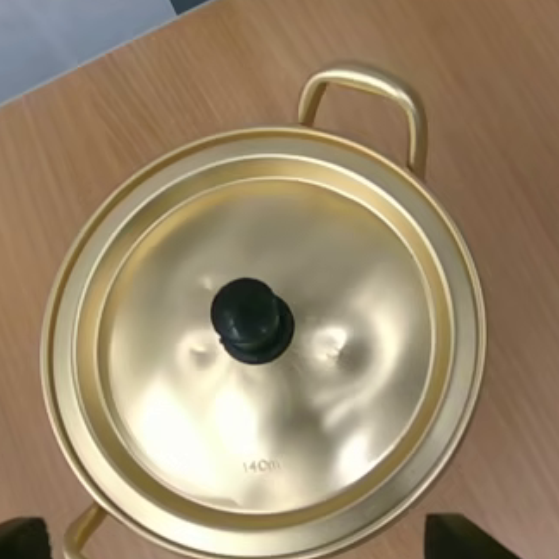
> More than 10 cm wide: is that true of the lid? (Y/N)
Y.
> how wide would u say the black knob is
3.2 cm.
> Tell me how far into the scene the black knob sits, measured from the camera.
22.8 cm.
